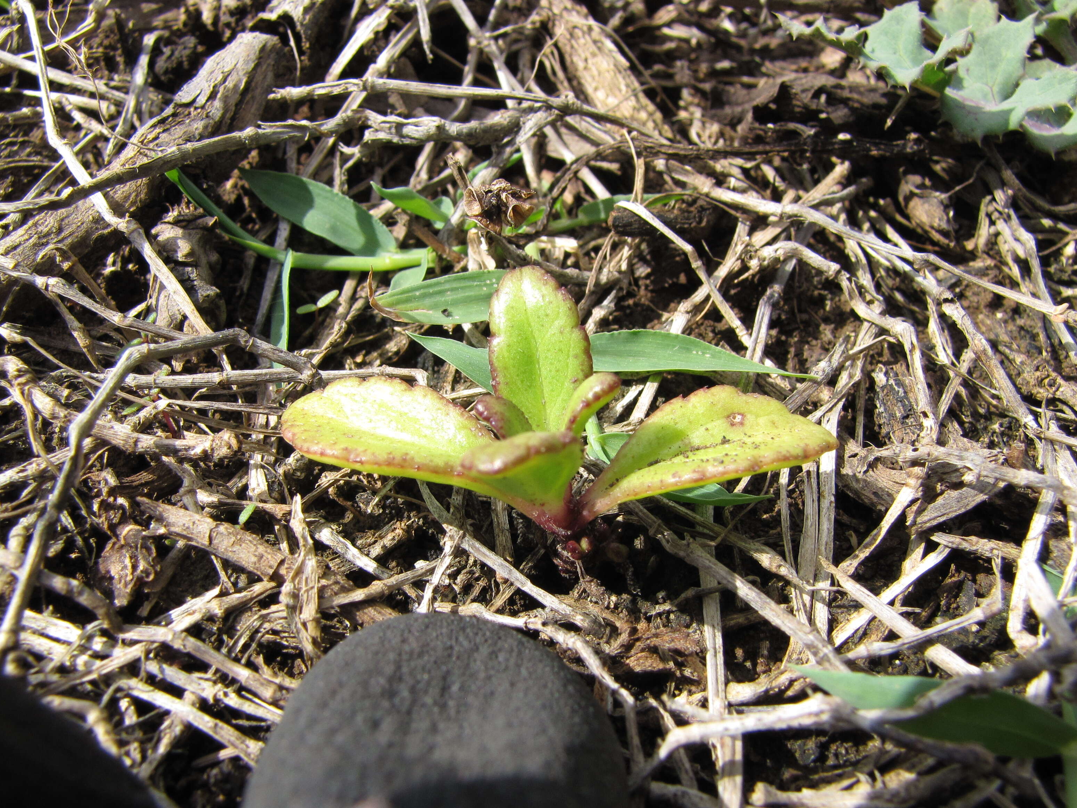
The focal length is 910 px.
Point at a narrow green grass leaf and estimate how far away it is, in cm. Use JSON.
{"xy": [600, 343], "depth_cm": 6.8}
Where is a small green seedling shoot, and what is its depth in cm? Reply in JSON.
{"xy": [544, 423], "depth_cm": 6.2}
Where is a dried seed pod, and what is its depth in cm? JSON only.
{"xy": [494, 201], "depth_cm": 7.1}
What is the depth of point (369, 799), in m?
0.04
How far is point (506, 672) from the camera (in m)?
0.05
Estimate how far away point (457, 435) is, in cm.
5.7
